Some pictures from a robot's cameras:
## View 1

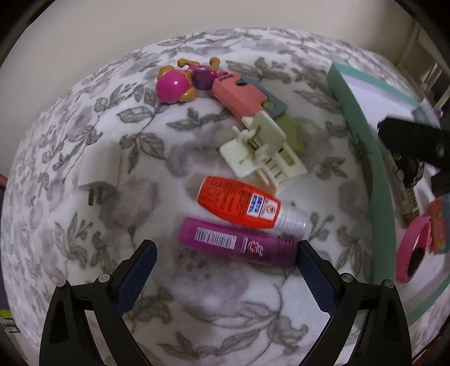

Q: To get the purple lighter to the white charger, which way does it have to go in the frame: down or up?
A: Up
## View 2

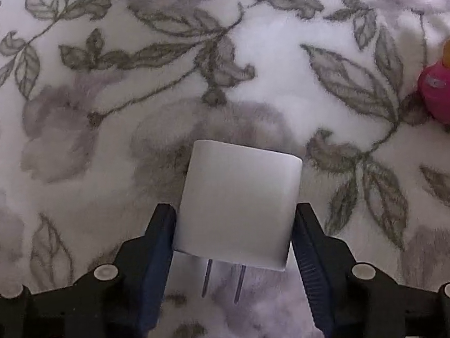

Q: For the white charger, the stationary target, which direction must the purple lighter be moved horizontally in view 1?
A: Left
